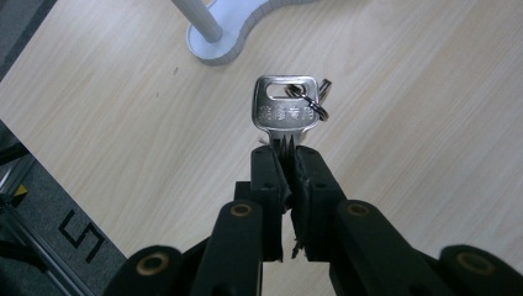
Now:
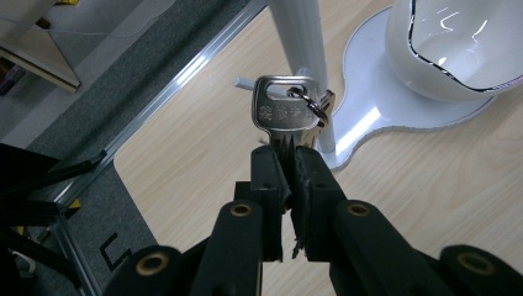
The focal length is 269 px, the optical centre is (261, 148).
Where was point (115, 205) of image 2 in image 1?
hidden
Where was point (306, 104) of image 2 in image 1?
moved
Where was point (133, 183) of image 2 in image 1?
[20, 124]
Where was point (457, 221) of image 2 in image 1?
[352, 86]
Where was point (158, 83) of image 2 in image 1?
hidden
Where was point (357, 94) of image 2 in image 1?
out of view
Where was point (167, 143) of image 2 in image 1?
[49, 73]
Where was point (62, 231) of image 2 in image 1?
[13, 220]
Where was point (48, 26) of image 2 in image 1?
out of view
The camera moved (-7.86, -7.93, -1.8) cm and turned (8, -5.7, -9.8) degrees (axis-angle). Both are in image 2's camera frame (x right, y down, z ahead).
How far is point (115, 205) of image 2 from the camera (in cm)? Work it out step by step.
In image 1: hidden, so can't triangulate
Estimated depth ~ 113.3 cm
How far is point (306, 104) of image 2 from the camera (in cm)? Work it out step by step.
In image 1: it moved, so can't triangulate
Estimated depth ~ 10.8 cm
